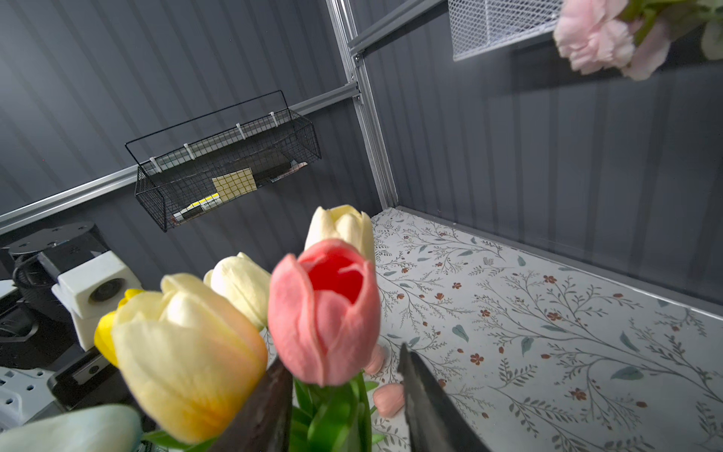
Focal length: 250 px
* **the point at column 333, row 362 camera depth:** 2.7 inches.
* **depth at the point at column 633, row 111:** 12.4 inches.
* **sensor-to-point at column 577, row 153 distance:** 15.0 inches.
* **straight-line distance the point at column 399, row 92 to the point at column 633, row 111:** 17.3 inches.
